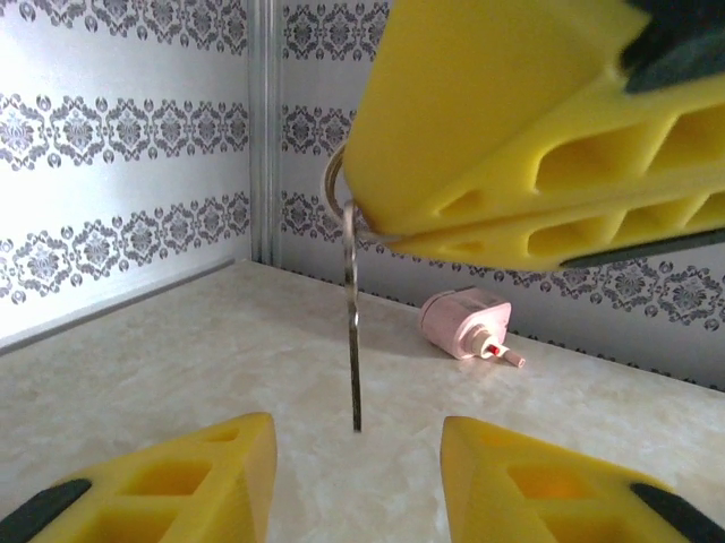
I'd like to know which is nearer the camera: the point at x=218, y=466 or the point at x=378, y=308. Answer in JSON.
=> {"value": "point at x=218, y=466"}
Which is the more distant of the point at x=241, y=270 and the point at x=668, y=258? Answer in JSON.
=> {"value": "point at x=241, y=270"}
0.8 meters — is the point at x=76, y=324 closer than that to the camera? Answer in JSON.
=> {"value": true}
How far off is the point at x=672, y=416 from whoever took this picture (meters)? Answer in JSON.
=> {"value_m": 0.408}
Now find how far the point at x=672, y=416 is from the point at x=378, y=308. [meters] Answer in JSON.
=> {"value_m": 0.329}
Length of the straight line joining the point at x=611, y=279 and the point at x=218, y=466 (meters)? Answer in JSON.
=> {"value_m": 0.565}
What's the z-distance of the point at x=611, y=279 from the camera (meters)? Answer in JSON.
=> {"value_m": 0.529}
